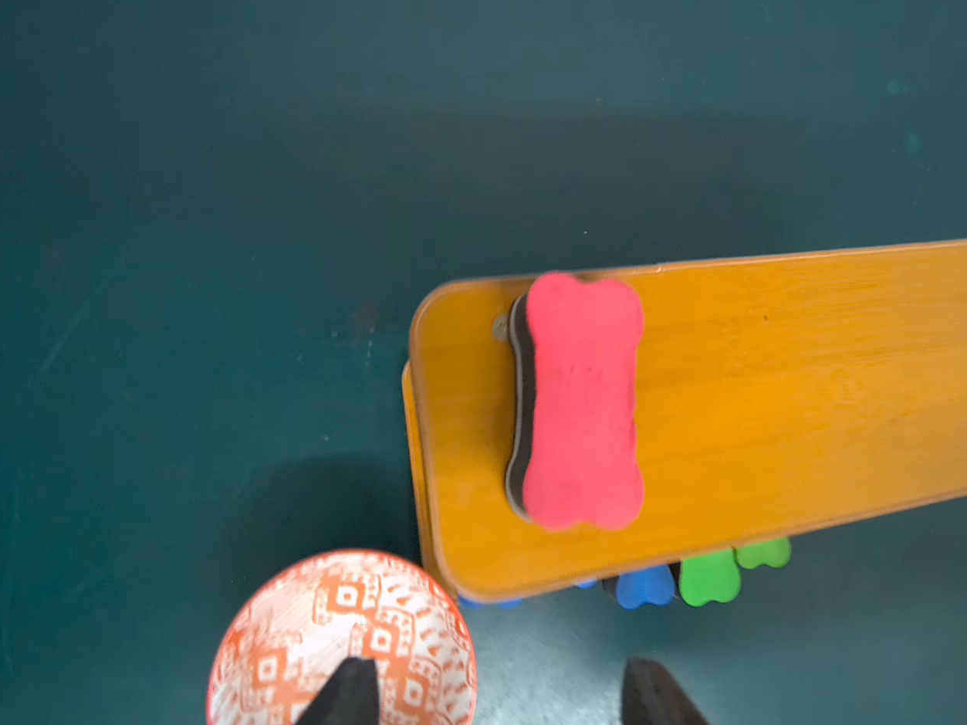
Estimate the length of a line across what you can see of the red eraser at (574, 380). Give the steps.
Actual size ~ 6.9 cm
Edges: (574, 278), (574, 524)
Apparent size = 524 - 278 = 246 px
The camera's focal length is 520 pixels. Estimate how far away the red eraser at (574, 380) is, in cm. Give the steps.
Distance from the camera = focal length * actual size / apparent size = 520 * 6.9 / 246 = 14.6 cm
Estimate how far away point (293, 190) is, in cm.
30.1
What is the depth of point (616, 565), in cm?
17.3
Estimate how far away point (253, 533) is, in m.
0.283
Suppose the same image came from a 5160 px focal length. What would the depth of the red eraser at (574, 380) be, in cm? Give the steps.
Distance from the camera = focal length * actual size / apparent size = 5160 * 6.9 / 246 = 144.7 cm
